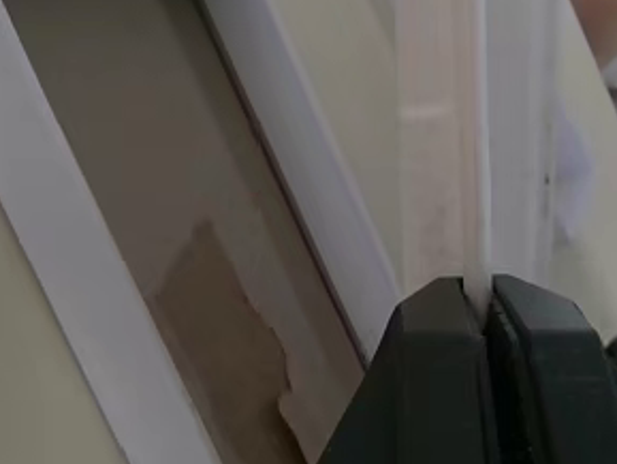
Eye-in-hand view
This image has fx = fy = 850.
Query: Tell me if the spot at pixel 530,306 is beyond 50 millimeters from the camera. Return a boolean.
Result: true
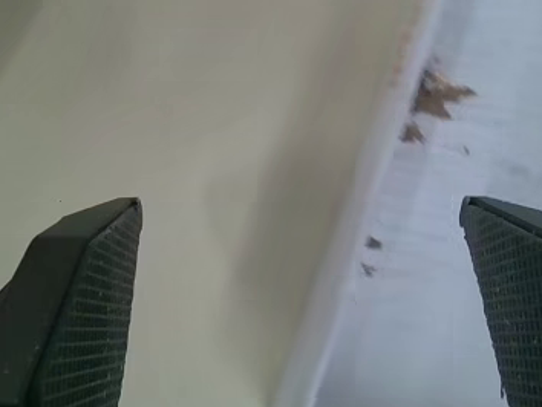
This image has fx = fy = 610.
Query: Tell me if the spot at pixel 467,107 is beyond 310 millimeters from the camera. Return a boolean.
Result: false
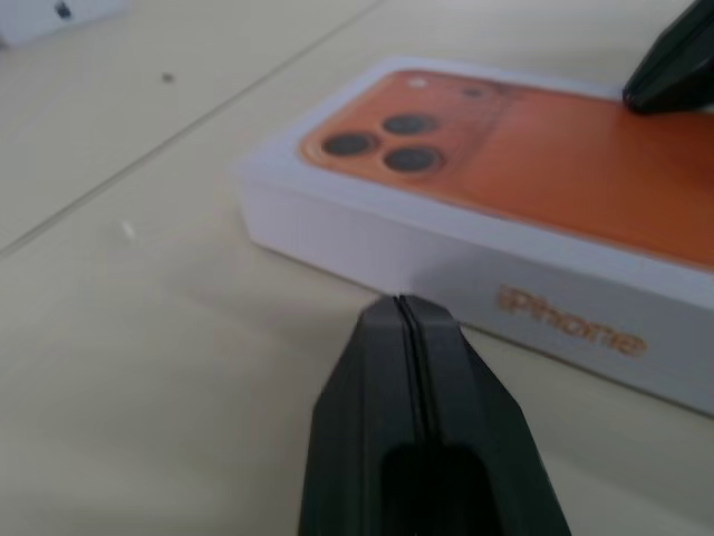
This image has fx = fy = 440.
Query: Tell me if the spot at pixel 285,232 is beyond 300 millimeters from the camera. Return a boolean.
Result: false
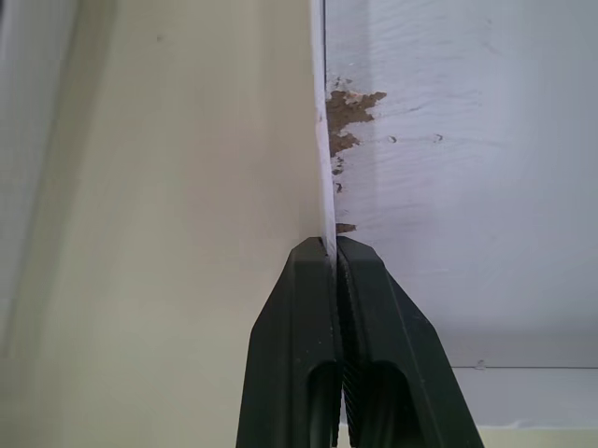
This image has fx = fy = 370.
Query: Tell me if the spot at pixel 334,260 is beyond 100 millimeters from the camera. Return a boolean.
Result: false
